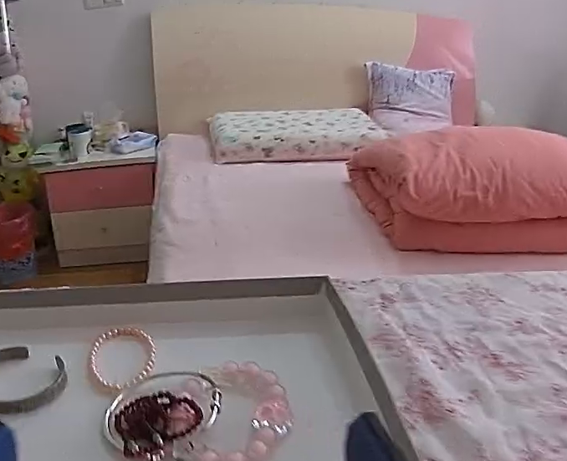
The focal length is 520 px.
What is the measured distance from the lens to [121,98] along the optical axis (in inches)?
84.22

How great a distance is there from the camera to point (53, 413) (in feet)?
0.91

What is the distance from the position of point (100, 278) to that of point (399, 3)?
70.85 inches

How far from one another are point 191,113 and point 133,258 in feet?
2.17

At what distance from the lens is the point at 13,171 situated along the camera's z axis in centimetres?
192.4

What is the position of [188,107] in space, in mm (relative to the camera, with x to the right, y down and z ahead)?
(-388, -526, 2129)

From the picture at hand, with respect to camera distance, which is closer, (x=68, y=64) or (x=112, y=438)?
(x=112, y=438)

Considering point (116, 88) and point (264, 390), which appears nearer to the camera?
point (264, 390)

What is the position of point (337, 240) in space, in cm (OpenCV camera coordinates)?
(13.3, 2.3, 127.0)

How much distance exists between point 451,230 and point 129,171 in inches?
48.56

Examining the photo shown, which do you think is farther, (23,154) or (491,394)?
(23,154)

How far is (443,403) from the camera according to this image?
304 mm

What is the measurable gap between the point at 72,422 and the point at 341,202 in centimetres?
129.0

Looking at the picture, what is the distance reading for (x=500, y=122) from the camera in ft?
8.23

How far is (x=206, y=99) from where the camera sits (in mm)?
2135

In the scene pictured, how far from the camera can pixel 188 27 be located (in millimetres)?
2029

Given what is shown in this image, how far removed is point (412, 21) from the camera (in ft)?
7.16
